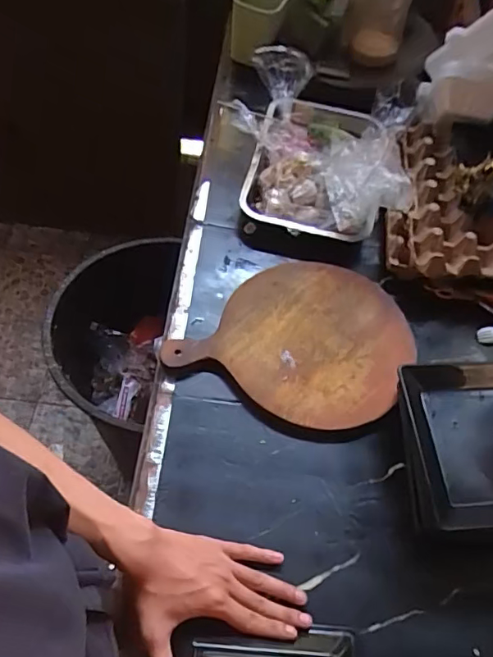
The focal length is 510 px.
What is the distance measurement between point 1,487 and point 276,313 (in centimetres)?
45.4

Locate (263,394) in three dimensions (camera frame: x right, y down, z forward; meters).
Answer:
(0.021, 0.084, 0.634)

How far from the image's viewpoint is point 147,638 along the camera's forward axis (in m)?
0.451

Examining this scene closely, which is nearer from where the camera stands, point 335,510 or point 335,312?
point 335,510

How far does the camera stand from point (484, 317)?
0.744 metres

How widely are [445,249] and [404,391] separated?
251 mm

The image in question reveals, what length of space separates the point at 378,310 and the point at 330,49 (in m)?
0.558

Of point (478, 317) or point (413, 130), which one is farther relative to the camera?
point (413, 130)

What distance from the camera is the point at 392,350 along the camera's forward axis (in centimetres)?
68.0

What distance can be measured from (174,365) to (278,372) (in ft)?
0.436

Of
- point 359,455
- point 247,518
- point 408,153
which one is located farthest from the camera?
point 408,153

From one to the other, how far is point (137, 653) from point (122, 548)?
0.104 m

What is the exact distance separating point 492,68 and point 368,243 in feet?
1.022

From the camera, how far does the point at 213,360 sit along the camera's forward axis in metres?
0.657

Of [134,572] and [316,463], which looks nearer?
[134,572]

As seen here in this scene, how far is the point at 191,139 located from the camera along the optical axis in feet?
6.879

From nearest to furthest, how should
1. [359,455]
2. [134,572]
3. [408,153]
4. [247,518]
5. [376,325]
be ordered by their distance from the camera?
[134,572], [247,518], [359,455], [376,325], [408,153]

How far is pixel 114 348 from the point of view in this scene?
1236mm

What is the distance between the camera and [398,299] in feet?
2.481

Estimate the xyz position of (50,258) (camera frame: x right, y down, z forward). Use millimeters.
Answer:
(-671, -229, 1797)

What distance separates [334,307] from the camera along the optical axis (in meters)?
0.711

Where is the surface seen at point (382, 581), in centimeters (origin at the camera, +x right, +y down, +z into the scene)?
(15.0, 27.9, 53.2)

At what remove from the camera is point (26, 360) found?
5.177ft
